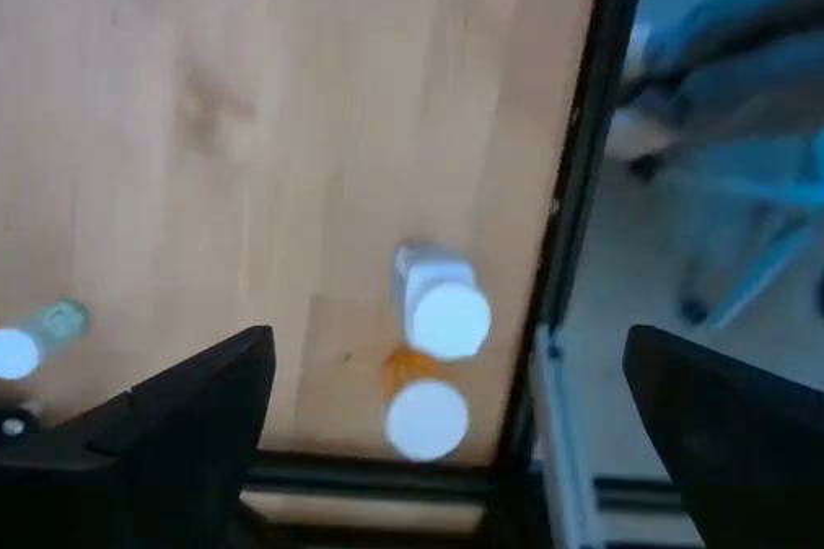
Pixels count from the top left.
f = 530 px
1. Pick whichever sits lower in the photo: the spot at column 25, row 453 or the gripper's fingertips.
In the photo, the spot at column 25, row 453 appears lower than the gripper's fingertips.
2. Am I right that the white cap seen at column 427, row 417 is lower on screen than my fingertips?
Yes.
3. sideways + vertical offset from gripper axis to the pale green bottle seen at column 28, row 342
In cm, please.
Shift 19.1 cm left and 6.8 cm down.
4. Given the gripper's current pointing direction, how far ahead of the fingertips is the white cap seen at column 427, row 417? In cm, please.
It's 14.3 cm.
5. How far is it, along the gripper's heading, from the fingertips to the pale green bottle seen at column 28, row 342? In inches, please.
I'd say 5.1 in.
